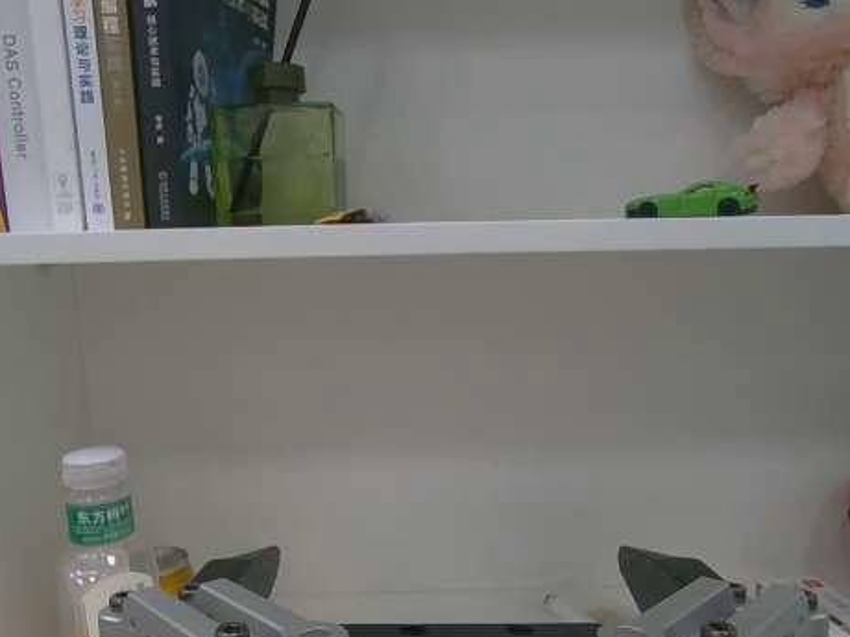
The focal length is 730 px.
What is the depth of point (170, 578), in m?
0.56
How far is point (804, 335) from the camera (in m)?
0.67
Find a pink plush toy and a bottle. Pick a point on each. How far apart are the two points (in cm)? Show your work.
Pink plush toy: pixel (847, 34), depth ≈ 53.3 cm
Bottle: pixel (276, 144), depth ≈ 51.4 cm
Gap in the image plane ≈ 42.8 cm
Depth gap = 53.3 − 51.4 = 1.9 cm
Distance = √(gap in the image plane² + depth gap²) = √(42.8² + 1.9²) = 42.8 cm
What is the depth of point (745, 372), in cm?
67.6
